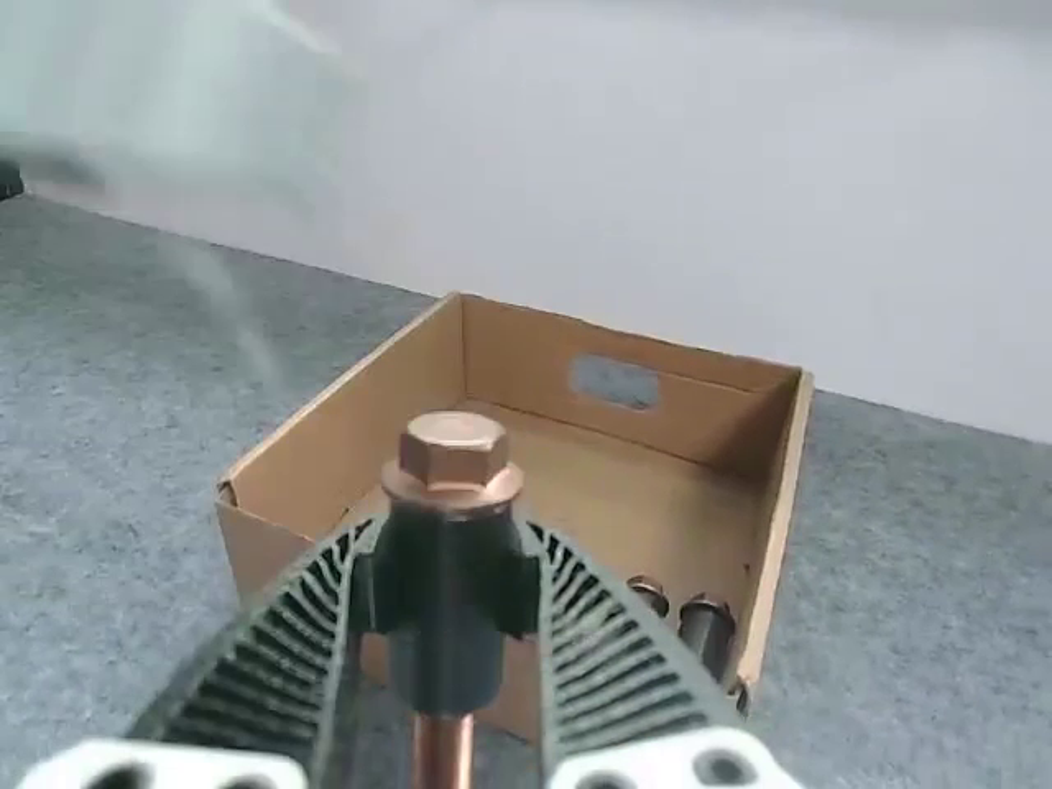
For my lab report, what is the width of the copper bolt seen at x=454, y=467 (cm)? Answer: 1.7
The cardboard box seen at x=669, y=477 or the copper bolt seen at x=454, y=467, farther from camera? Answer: cardboard box
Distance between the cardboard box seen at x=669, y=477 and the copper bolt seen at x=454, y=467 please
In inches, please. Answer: 11.8
